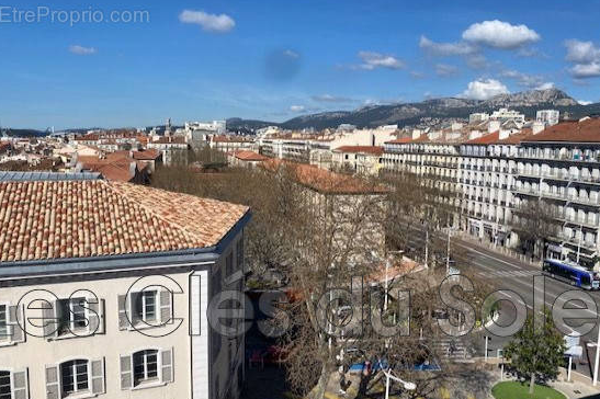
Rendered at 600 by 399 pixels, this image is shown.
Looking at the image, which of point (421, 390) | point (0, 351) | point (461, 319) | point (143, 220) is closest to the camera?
point (0, 351)

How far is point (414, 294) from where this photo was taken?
2635cm

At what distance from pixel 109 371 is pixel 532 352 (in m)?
19.4

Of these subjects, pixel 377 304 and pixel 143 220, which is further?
pixel 377 304

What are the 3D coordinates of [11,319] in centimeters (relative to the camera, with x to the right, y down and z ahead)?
(-858, 358, 1633)

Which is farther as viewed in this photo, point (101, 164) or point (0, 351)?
point (101, 164)

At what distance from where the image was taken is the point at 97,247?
17.2m

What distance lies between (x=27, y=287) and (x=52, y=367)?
8.61 ft

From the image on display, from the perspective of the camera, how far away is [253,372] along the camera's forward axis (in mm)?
30437

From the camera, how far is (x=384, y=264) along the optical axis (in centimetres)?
3118

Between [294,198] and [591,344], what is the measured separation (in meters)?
26.3

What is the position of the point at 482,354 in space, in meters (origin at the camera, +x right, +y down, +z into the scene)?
(10.74, 9.16, 31.86)

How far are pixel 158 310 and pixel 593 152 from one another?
168ft

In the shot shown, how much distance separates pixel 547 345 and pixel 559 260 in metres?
35.3

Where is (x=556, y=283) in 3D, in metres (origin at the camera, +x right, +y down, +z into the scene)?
(23.41, 7.66, 49.27)

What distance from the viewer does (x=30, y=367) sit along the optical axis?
54.5 ft

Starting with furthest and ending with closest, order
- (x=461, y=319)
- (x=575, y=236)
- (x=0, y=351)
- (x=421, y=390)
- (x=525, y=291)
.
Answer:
1. (x=575, y=236)
2. (x=525, y=291)
3. (x=461, y=319)
4. (x=421, y=390)
5. (x=0, y=351)

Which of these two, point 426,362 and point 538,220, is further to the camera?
point 538,220

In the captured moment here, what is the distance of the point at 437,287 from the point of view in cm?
2784

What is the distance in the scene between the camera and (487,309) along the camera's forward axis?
36.1 m

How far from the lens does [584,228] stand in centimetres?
5577

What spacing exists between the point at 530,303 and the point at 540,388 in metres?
15.7

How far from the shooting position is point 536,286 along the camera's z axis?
47595 millimetres
